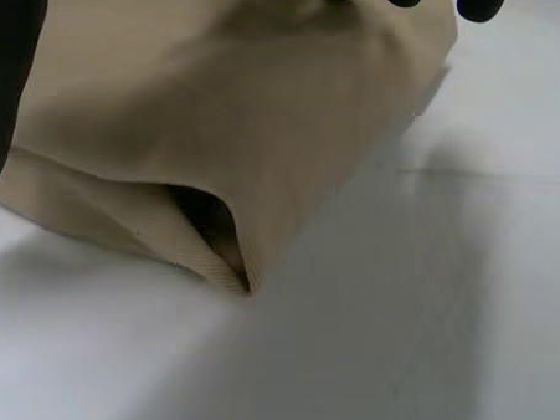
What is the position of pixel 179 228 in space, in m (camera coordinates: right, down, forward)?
(-0.023, 0.004, 0.111)

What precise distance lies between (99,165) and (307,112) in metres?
0.06

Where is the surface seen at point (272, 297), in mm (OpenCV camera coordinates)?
(-2, 22, 126)

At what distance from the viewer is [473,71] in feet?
0.95

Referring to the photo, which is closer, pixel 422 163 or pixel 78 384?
pixel 78 384

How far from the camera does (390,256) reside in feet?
0.48

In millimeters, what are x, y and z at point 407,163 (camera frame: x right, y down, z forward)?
(49, -18, 191)

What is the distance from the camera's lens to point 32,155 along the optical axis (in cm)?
11.3

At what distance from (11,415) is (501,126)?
0.22 m

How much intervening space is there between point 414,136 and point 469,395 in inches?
4.79

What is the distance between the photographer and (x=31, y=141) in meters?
0.11

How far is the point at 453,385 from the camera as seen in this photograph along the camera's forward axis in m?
0.12

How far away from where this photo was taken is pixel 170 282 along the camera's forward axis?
4.85 inches

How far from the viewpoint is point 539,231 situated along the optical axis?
169 millimetres

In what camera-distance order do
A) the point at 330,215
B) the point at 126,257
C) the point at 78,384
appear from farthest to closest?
the point at 330,215 > the point at 126,257 > the point at 78,384

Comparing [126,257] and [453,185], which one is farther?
[453,185]

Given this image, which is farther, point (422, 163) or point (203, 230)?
point (422, 163)

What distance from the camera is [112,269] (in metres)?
0.12

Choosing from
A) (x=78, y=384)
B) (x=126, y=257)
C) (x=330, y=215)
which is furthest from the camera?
(x=330, y=215)

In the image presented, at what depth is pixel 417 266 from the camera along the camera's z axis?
0.475 ft

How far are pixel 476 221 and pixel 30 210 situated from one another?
137mm

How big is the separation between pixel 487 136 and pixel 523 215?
58 mm

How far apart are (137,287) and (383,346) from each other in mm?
61
